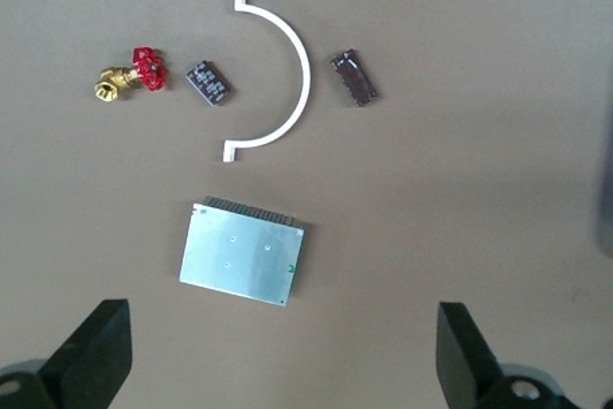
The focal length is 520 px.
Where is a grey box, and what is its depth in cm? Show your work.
Position in the image: (241, 252)
Edges: (187, 237), (295, 263)
Apparent span = √((295 - 187)² + (263 - 237)²) = 111 px
Physical span ≈ 12.9 cm
Depth = focal length · physical span / apparent span = 520 · 12.9 / 111 = 60.4 cm
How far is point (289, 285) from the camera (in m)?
0.608
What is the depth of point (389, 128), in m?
0.615
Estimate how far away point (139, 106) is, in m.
0.619
